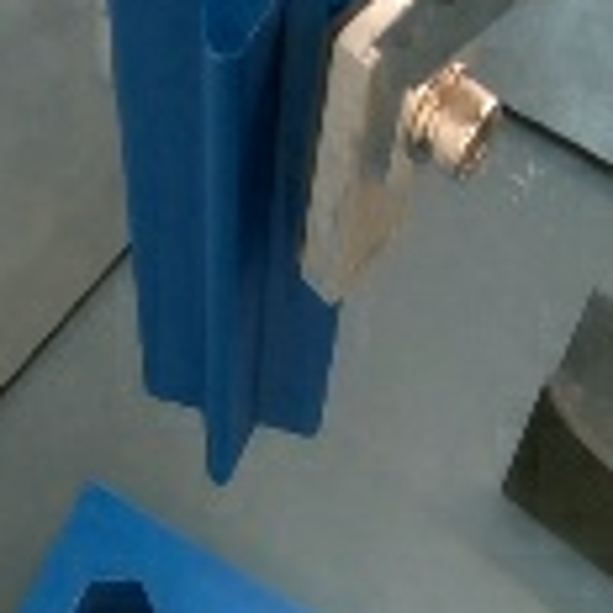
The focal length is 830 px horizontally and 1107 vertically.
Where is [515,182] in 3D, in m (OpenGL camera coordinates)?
(0.144, 0.065, -0.607)

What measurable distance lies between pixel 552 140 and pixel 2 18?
393 millimetres

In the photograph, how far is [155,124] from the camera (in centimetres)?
13.1

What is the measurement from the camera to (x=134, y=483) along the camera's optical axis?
45.3cm

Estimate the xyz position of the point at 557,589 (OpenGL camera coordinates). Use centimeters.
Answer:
(12.9, -11.1, -45.3)

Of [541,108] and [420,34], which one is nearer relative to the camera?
[420,34]

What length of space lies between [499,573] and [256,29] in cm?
38.0

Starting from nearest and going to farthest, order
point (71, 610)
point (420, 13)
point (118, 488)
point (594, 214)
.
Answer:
point (420, 13)
point (71, 610)
point (118, 488)
point (594, 214)

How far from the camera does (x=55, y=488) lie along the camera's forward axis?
44.6cm

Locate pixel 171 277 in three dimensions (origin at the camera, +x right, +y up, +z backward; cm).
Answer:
(-2.5, 0.4, -14.9)

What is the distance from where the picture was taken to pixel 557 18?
2.049 ft

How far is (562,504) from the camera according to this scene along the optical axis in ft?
1.493

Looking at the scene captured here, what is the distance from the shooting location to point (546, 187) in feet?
1.994

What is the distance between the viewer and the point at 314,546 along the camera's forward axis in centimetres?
44.7

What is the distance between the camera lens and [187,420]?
0.477m

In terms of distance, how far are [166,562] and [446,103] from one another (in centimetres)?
29.8

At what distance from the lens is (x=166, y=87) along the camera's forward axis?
0.128 m

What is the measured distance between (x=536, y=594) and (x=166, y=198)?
363 mm

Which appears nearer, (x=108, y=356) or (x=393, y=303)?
(x=108, y=356)

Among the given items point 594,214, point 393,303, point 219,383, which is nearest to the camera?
point 219,383

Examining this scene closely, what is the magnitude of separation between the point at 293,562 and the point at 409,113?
34.9cm

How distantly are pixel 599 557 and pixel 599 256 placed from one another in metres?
0.177

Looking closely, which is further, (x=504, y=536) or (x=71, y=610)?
(x=504, y=536)
